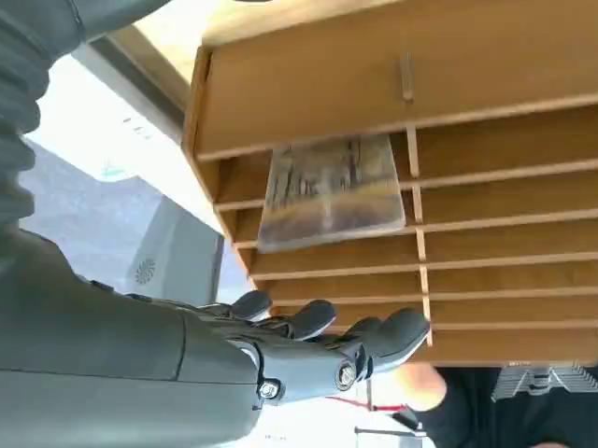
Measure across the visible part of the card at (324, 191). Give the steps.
Actual size ≈ 5.3 cm
Opposite edges: (265, 201), (397, 180)
Apparent size = √((397 - 265)² + (201 - 180)²) = 134 px
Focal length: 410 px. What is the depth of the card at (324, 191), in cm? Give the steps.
Distance = focal length × actual size / apparent size = 410 × 5.3 / 134 = 16.2 cm
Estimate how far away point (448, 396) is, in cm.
76.8
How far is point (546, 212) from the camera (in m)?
0.17
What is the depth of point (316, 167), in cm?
16.8
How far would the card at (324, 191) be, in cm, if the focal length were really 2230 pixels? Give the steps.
Distance = focal length × actual size / apparent size = 2230 × 5.3 / 134 = 88.2 cm
